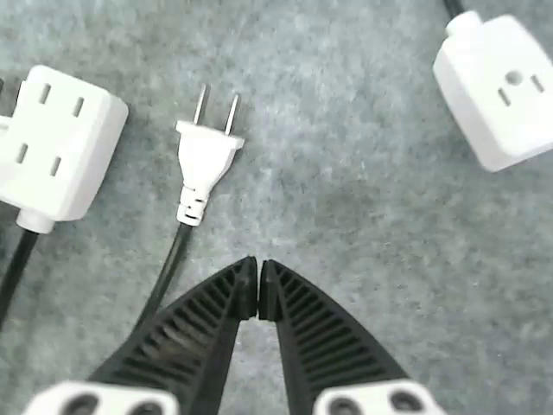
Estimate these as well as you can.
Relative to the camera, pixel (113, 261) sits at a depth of 16.5 cm.
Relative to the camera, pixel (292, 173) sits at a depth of 16.2 cm.
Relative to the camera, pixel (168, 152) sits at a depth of 16.4 cm.
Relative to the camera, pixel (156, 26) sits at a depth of 16.5 cm.
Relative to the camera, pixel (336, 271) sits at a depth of 16.4 cm.
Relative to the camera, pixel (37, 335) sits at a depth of 16.5 cm.
